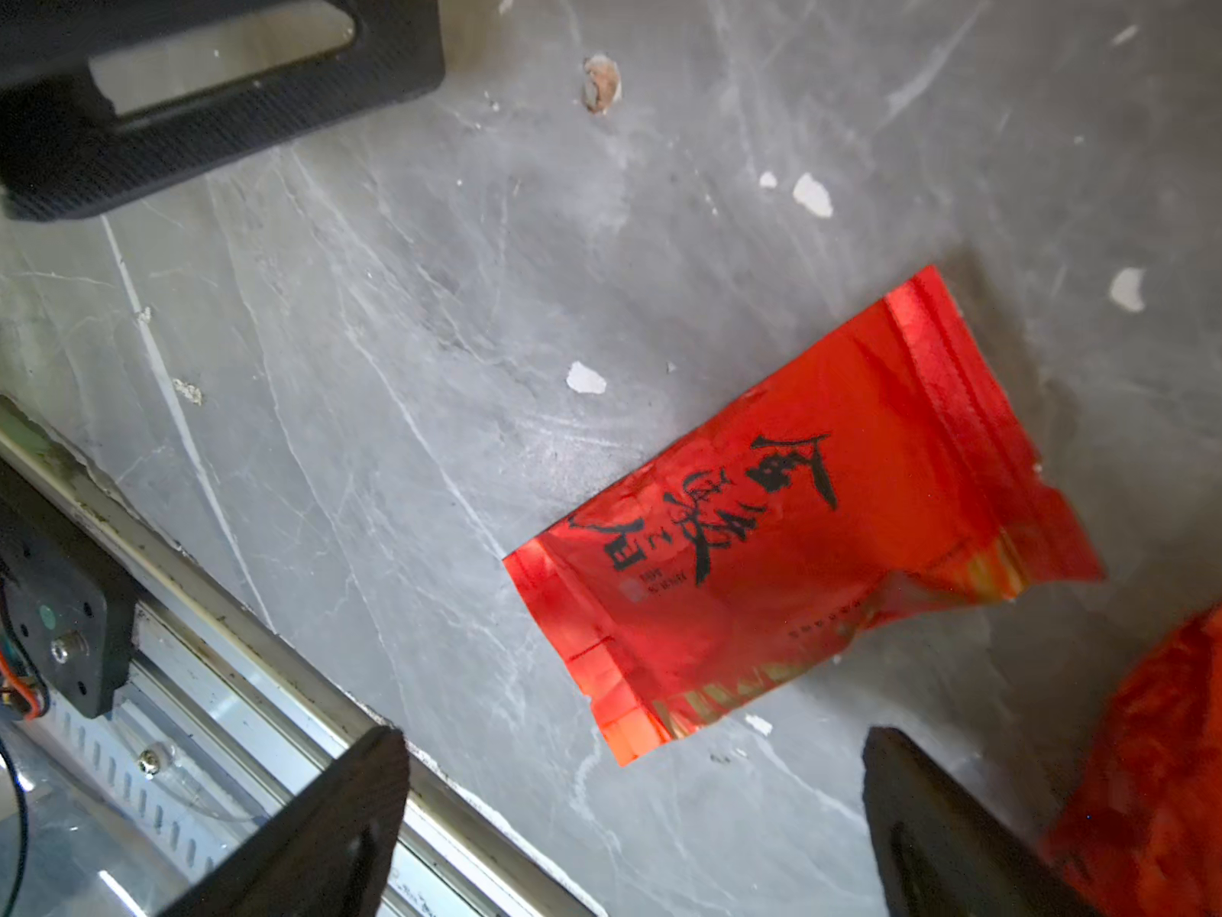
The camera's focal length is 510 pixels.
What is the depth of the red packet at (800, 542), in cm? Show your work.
Real size ≈ 11.0 cm
Edge pixels: (570, 671), (1016, 421)
Size in the image = √((1016 - 570)² + (671 - 421)²) = 511 px
Distance = focal length × real size / size in the image = 510 × 11.0 / 511 = 11.0 cm
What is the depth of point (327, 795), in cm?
7.7
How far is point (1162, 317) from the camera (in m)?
0.087
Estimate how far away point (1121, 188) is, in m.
0.086
